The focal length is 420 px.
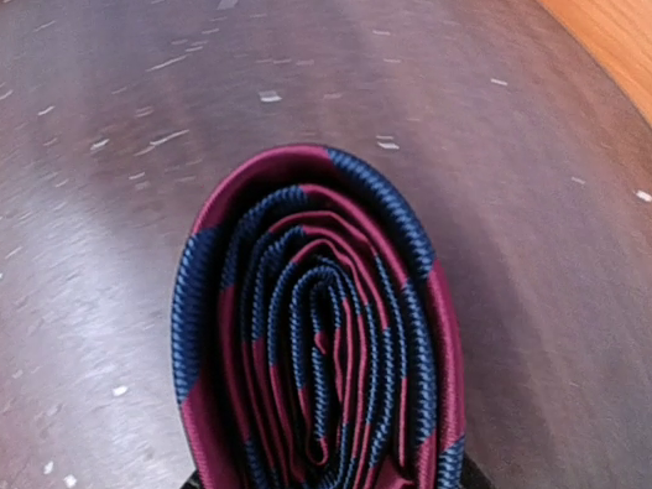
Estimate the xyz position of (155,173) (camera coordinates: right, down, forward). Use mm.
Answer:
(-62, -25, 142)

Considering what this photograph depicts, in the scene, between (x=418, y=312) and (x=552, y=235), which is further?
(x=552, y=235)

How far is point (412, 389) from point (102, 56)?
0.599ft

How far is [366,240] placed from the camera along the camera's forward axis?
3.15 inches

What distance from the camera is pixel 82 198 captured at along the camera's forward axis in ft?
0.46

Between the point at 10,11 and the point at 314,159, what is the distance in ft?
0.78

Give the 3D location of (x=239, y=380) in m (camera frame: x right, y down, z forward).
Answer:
(-0.017, 0.026, 0.077)

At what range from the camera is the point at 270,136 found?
146 mm

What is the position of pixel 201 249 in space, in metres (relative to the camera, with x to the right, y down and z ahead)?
(-0.023, 0.001, 0.076)

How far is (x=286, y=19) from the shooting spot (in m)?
0.16

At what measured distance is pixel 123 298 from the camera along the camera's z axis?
130 millimetres

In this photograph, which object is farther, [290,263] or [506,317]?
[506,317]

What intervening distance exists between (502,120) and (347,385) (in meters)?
0.12

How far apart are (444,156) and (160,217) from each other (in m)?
0.10

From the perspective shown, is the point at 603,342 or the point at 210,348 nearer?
the point at 210,348

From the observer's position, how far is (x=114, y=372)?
0.406 feet

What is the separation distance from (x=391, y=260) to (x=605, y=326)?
10.5 centimetres

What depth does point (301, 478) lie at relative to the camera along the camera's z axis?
0.08 m

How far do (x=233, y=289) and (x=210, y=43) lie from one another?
4.89 inches

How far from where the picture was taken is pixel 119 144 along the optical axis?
0.15m

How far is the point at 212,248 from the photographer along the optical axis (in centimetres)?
7.7
